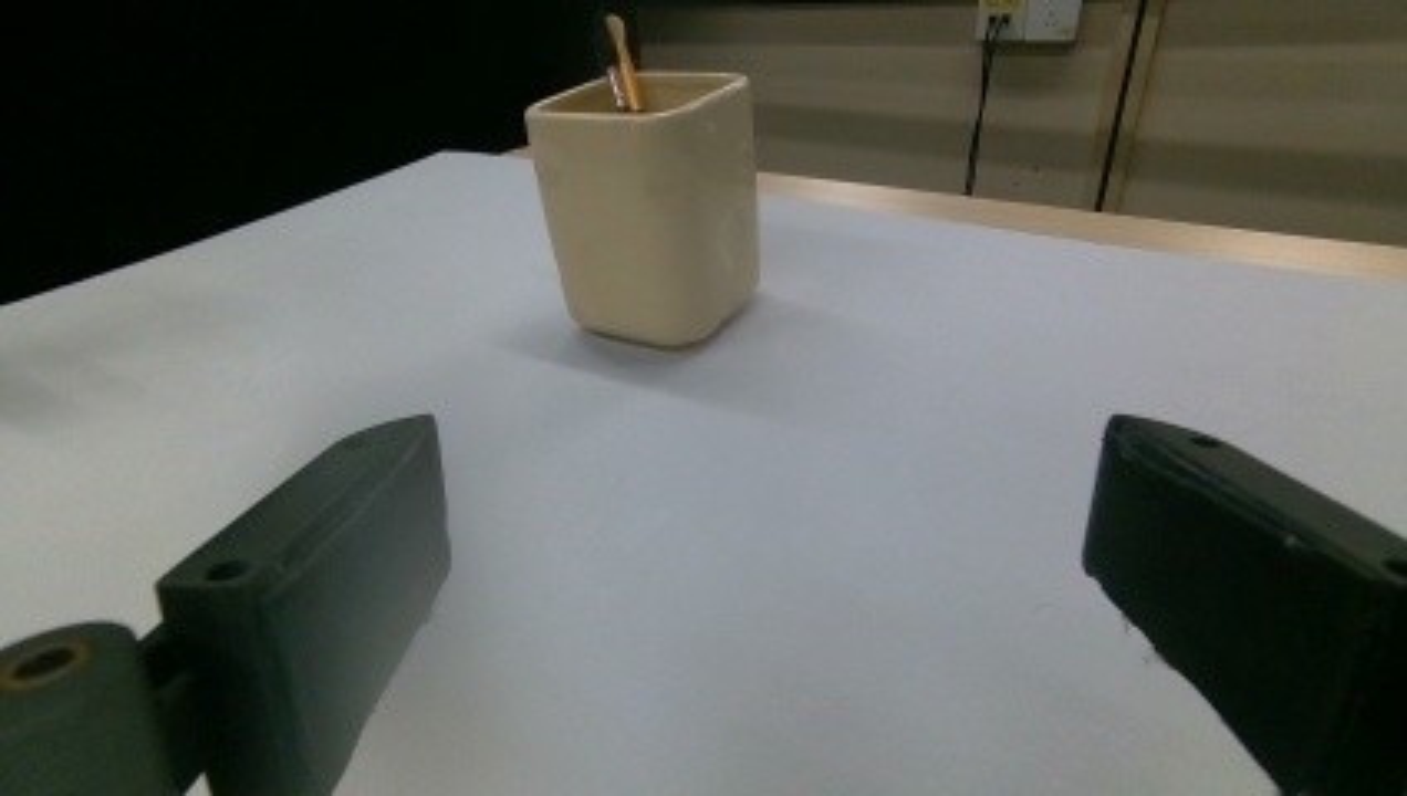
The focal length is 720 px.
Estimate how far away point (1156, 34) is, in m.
1.220
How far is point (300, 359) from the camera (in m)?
0.377
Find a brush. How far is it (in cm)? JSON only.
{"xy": [622, 64], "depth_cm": 35.0}
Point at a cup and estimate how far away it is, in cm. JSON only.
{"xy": [648, 207], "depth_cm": 29.9}
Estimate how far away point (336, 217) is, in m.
0.571
